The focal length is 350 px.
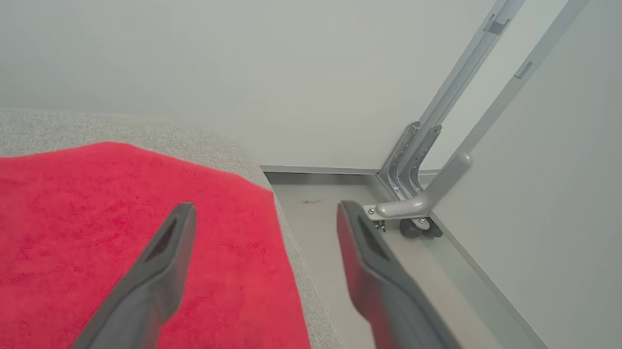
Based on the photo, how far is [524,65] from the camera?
653mm

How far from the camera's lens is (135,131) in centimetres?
30.5

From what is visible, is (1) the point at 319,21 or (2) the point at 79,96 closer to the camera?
(2) the point at 79,96

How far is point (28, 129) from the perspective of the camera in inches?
9.97

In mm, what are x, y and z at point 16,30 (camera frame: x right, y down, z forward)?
(-409, -203, 434)

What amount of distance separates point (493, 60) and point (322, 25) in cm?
41.0

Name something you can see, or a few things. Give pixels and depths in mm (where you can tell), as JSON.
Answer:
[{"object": "metal bracket", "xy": [409, 190], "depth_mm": 943}, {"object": "garment", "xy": [20, 266]}]

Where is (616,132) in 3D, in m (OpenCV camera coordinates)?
(0.424, -0.058, 0.538)

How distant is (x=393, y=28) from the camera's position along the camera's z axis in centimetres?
68.0

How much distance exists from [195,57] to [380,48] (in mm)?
352

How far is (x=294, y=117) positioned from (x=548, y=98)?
1.409ft

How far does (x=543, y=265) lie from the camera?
621 millimetres

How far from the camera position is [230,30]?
1.836ft

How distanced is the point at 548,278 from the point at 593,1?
0.430 meters

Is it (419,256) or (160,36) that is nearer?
(160,36)

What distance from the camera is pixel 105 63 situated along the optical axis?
0.511 metres

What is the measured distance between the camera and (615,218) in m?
0.538

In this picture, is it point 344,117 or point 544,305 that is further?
point 344,117
